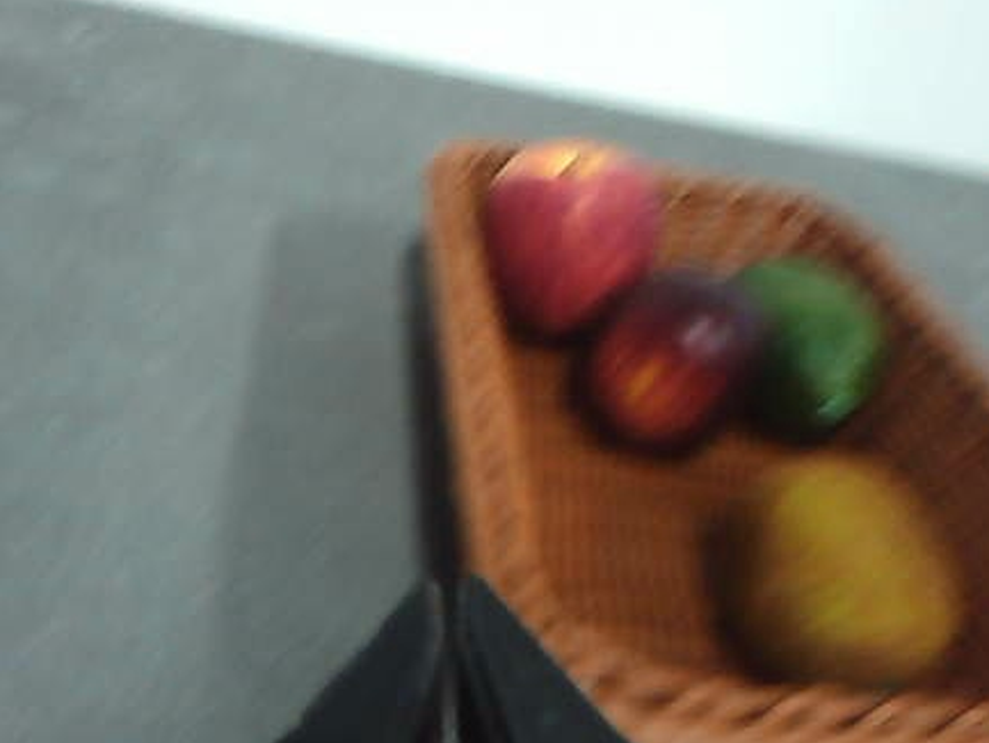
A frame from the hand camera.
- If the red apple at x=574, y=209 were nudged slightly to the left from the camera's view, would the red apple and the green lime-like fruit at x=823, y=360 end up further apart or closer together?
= further apart
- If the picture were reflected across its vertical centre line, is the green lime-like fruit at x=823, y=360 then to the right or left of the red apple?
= left
